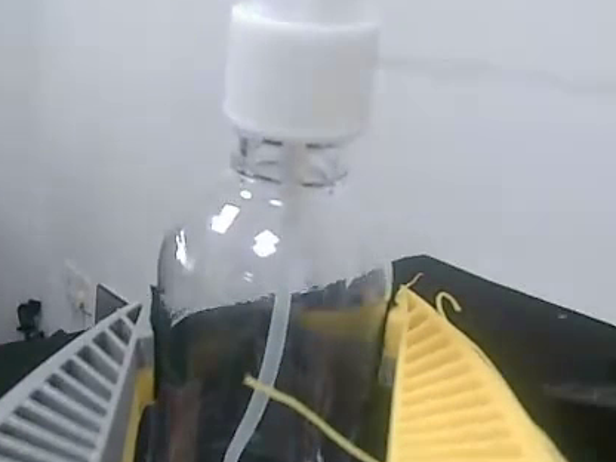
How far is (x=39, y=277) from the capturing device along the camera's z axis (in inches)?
71.41

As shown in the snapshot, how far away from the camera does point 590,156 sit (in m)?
0.787

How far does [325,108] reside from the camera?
106mm

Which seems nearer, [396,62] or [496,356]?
[496,356]

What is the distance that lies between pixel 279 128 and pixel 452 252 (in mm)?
843

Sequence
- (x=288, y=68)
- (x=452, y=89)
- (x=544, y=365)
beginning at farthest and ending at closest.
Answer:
(x=452, y=89) > (x=544, y=365) > (x=288, y=68)

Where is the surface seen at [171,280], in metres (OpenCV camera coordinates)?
(-0.024, 0.009, 0.119)

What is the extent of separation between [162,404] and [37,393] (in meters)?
0.030

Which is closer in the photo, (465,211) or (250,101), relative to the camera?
(250,101)

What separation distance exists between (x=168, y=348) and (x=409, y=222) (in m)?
0.861

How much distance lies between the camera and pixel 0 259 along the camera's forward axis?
1790 mm

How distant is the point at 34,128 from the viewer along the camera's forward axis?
5.508 feet

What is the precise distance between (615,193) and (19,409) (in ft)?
2.571

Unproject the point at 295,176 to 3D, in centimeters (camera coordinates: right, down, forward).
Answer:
(-0.2, -0.9, 11.0)

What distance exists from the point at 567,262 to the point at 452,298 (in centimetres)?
14.3

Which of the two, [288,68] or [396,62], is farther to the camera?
[396,62]

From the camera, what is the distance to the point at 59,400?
3.72 inches

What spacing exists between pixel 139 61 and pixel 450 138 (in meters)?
0.698

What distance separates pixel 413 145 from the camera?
3.074 ft

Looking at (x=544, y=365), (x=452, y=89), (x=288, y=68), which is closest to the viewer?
(x=288, y=68)

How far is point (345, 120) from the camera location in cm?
10.8

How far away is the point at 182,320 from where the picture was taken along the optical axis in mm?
116

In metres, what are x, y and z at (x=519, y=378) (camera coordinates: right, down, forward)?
(0.181, 0.127, 0.610)
